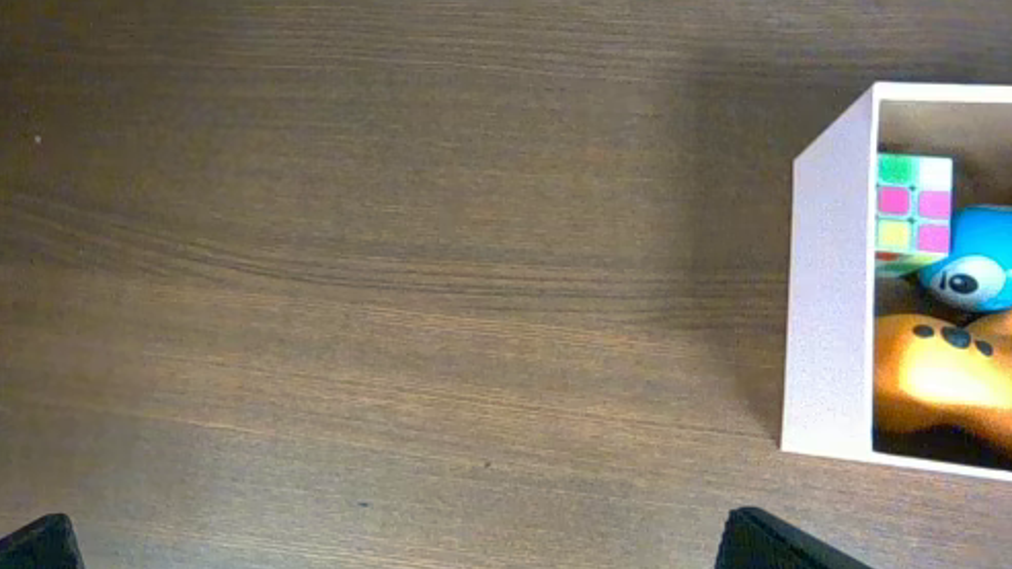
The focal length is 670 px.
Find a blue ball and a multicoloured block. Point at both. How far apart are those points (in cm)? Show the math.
Blue ball: pixel (996, 268), depth ≈ 34.9 cm
Multicoloured block: pixel (914, 177), depth ≈ 36.1 cm
Gap across the image ≈ 6.1 cm
Depth gap = 36.1 - 34.9 = 1.2 cm
Distance = √(gap across the image² + depth gap²) = √(6.1² + 1.2²) = 6.2 cm
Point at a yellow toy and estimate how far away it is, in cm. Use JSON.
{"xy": [961, 378], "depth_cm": 33.1}
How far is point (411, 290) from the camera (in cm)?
45.8
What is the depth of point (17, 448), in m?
0.49
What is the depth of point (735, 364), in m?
0.42
